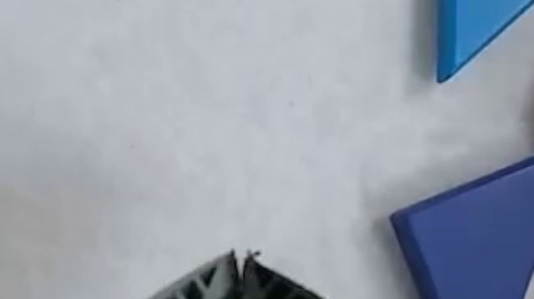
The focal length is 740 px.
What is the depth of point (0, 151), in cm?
15.6
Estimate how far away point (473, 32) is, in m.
0.172
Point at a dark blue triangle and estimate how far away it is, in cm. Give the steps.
Pixel: (472, 240)
Endpoints: (396, 236), (527, 282)
Apparent size = √((527 - 396)² + (282 - 236)²) = 139 px
Real size ≈ 3.1 cm
Distance = focal length · real size / apparent size = 740 · 3.1 / 139 = 16.5 cm
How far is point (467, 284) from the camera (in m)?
0.162
